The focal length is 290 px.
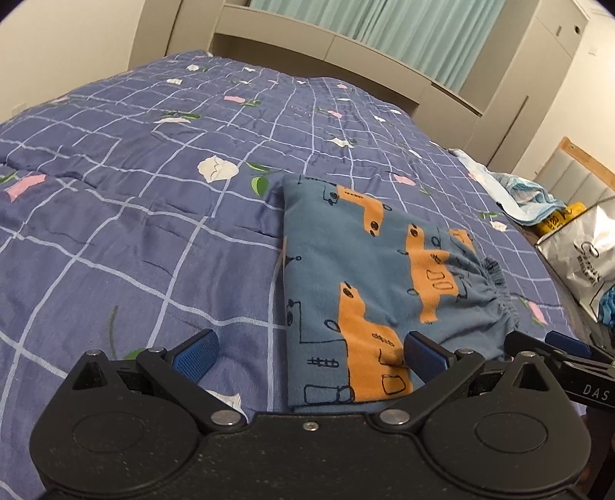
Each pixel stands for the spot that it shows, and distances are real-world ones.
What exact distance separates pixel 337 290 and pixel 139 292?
11.6cm

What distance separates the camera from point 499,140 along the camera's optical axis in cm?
169.5

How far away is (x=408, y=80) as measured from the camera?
1476 mm

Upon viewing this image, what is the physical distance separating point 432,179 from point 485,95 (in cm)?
183.4

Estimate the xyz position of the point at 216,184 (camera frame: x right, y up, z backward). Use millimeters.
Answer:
(-86, 73, -244)

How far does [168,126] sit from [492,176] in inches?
48.11

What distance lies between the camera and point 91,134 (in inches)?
9.23

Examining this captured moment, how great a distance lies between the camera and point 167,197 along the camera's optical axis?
0.210 m

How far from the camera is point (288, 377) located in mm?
131

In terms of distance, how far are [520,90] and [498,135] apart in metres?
0.435

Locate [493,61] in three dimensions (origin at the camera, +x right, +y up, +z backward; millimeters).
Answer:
(1390, 1560, -1455)

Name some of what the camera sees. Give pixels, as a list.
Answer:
- silvery bag (584,253)

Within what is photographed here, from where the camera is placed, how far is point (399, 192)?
14.55 inches

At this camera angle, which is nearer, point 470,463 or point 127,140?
point 470,463

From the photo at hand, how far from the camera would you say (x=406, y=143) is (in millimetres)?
695

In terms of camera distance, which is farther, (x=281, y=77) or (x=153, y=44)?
(x=153, y=44)

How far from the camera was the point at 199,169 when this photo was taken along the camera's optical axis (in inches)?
9.81

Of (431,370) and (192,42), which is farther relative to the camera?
(192,42)
